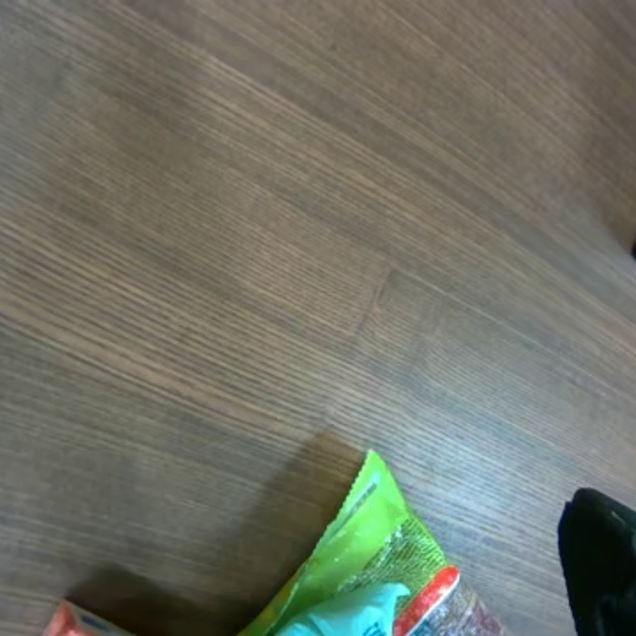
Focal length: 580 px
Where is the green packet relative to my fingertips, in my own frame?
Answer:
4.6 cm to the right; 13.9 cm down; 12.0 cm forward
